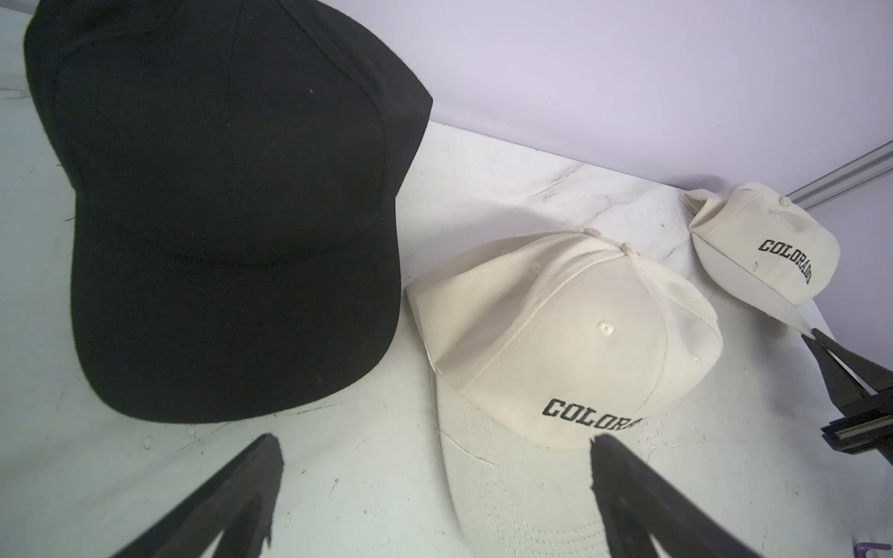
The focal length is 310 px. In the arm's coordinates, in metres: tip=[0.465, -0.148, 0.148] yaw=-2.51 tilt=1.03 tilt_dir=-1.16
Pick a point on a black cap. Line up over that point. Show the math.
Black cap: at (234, 121)
Spot straight below the gripper: (369, 459)
Offset right in the image ≈ -0.092 m
Offset up in the image ≈ 0.120 m
Image right, in the arm's axes = (cos(yaw), sin(yaw)) = (cos(-2.51), sin(-2.51)) = (-0.807, -0.590)
Image up, in the arm's axes = (-sin(yaw), cos(yaw)) = (0.590, -0.807)
Move = offset right × image right + offset up × image up = -0.092 × (-0.807, -0.590) + 0.120 × (0.590, -0.807) = (0.145, -0.043) m
New position = tip + move = (0.465, -0.148) + (0.145, -0.043) = (0.610, -0.191) m
Length of the move = √(0.145² + (-0.043)²) = 0.151 m
Lined up to begin with (within 0.02 m)? 0.151 ≥ 0.02, so no
